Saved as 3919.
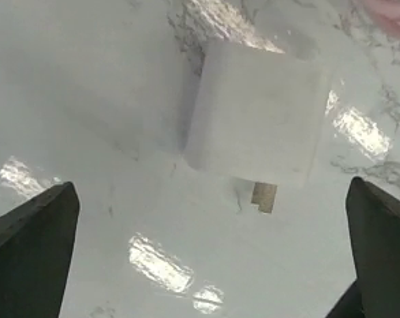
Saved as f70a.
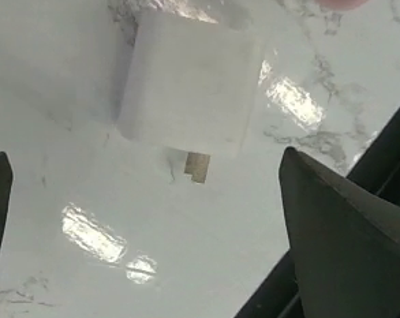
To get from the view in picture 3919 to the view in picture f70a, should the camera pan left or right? right
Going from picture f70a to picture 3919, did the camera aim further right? no
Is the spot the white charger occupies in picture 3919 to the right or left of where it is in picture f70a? right
